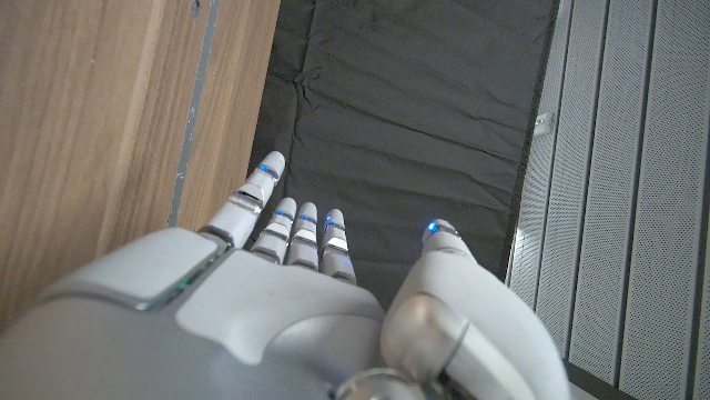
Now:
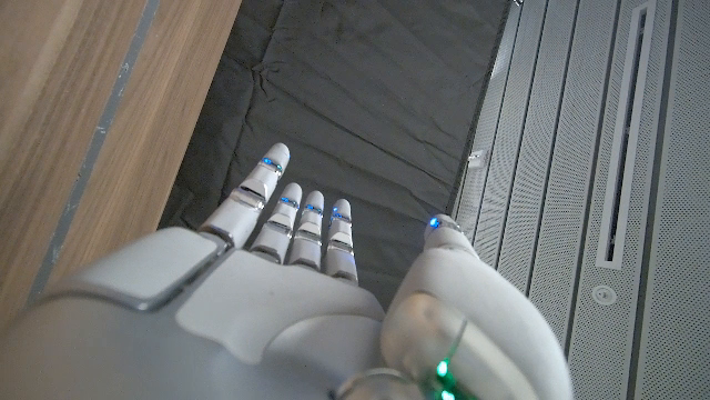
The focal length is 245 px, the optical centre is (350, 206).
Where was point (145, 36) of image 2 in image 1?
[204, 76]
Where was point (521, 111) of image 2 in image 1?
[595, 57]
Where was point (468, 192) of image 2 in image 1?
[534, 165]
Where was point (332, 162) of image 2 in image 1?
[381, 159]
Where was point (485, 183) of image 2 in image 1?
[554, 150]
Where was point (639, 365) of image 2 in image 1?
out of view
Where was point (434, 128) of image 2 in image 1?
[490, 100]
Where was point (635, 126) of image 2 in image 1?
out of view
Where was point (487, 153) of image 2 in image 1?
[553, 115]
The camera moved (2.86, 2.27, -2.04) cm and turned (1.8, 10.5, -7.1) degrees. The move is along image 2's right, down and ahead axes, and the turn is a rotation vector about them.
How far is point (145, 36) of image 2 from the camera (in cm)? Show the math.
In image 1: (204, 76)
Lens distortion: small, but non-square pixels can throw off triangulation
Depth ≈ 26.2 cm
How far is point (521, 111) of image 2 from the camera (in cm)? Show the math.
In image 1: (595, 57)
Lens distortion: small, but non-square pixels can throw off triangulation
Depth ≈ 170.3 cm
